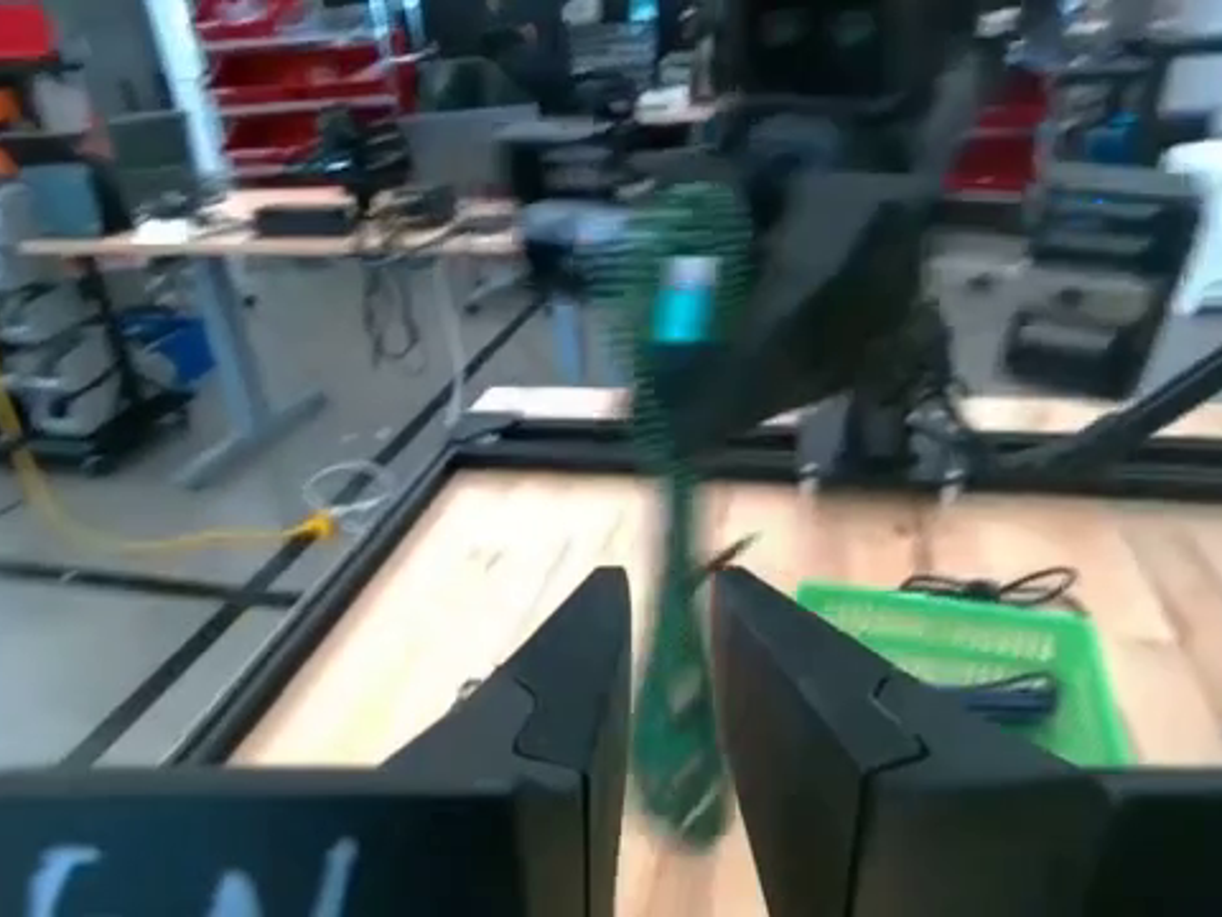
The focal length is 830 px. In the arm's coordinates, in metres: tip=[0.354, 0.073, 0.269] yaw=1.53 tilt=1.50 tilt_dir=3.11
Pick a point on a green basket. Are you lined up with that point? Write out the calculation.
Green basket: pixel (958, 640)
Where the gripper would land if it went straight down: below the picture
Gap right in the picture ≈ 0.174 m
Gap up in the picture ≈ 0.292 m
Picture right, in the arm's axes = (cos(yaw), sin(yaw)) = (cos(1.53), sin(1.53)) = (0.041, 0.999)
Picture up, in the arm's axes = (-sin(yaw), cos(yaw)) = (-0.999, 0.041)
Move = gap right * picture right + gap up * picture up = 0.174 * (0.041, 0.999) + 0.292 * (-0.999, 0.041) = (-0.285, 0.186) m
New position = tip + move = (0.354, 0.073) + (-0.285, 0.186) = (0.069, 0.259) m
Length of the move = sqrt((-0.285)^2 + 0.186^2) = 0.340 m
Lined up (within 0.02 m)? 0.340 >= 0.02, so no
